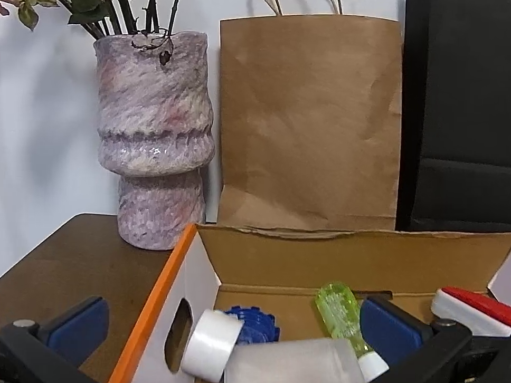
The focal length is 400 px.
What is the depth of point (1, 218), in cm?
61.9
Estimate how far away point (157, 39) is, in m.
0.347
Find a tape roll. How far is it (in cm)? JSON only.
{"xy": [215, 332], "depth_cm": 22.6}
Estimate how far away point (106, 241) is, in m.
0.465
